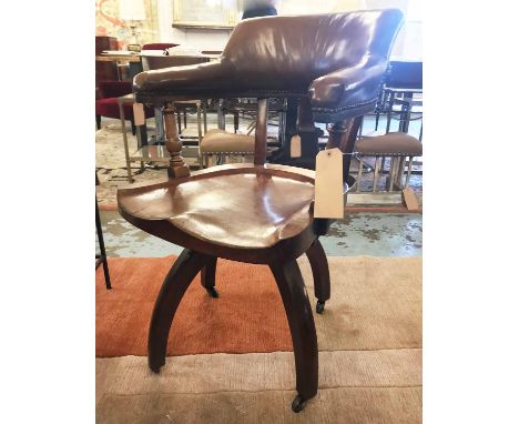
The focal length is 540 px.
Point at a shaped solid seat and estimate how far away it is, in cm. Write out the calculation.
Position in the image: (222, 213)
Edge pixels: (120, 209), (311, 202)
Apparent size = √((311 - 120)² + (209 - 202)²) = 191 px
Physical size ≈ 39.5 cm
Depth = focal length · physical size / apparent size = 540 · 39.5 / 191 = 111.7 cm
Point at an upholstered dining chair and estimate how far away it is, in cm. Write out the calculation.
Position in the image: (261, 189)
Edge pixels: (158, 372), (314, 16)
Apparent size = √((314 - 158)² + (372 - 16)²) = 389 px
Physical size ≈ 85.3 cm
Depth = focal length · physical size / apparent size = 540 · 85.3 / 389 = 118.4 cm
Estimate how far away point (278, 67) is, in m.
1.333
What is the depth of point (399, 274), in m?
1.714
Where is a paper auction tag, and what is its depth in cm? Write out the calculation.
Position in the image: (328, 184)
Edge pixels: (328, 216), (329, 149)
Apparent size = √((329 - 328)² + (216 - 149)²) = 67 px
Physical size ≈ 12.1 cm
Depth = focal length · physical size / apparent size = 540 · 12.1 / 67 = 97.5 cm
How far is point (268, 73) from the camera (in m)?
1.328
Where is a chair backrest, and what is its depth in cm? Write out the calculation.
Position in the image: (308, 46)
Edge pixels: (224, 59), (399, 23)
Apparent size = √((399 - 224)² + (59 - 23)²) = 179 px
Physical size ≈ 44.3 cm
Depth = focal length · physical size / apparent size = 540 · 44.3 / 179 = 133.6 cm
